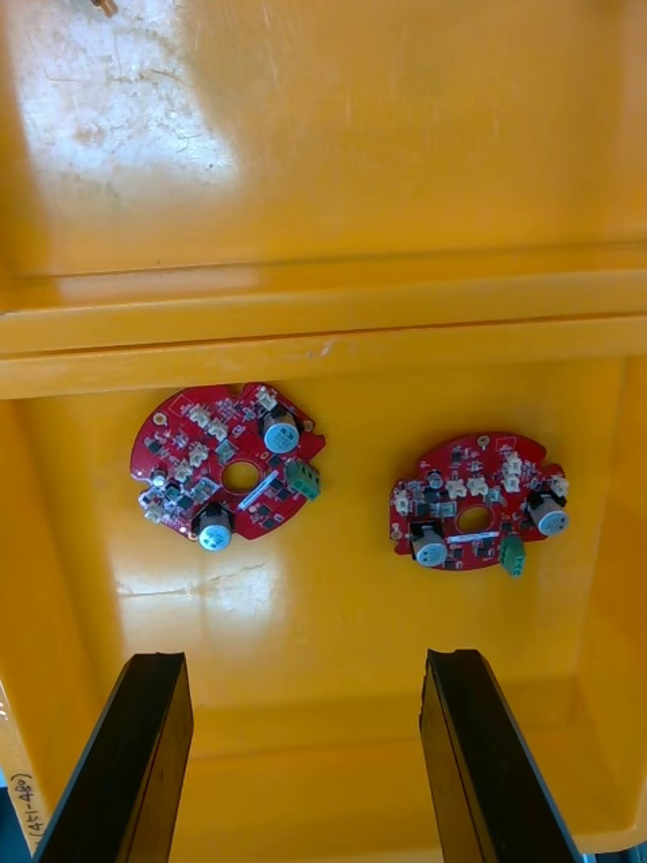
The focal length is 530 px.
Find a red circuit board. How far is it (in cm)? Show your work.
Position in the image: (169, 441)
Opposite edges: (131, 461), (307, 461)
Size in pixels = 307 − 131 = 176 px
Actual size ≈ 8.6 cm
Distance from the camera = focal length × actual size ÷ size in pixels = 530 × 8.6 ÷ 176 = 25.9 cm
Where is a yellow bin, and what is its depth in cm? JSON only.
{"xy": [401, 229], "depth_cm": 23.6}
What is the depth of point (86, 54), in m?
0.206
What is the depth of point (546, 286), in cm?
18.4
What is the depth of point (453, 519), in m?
0.281
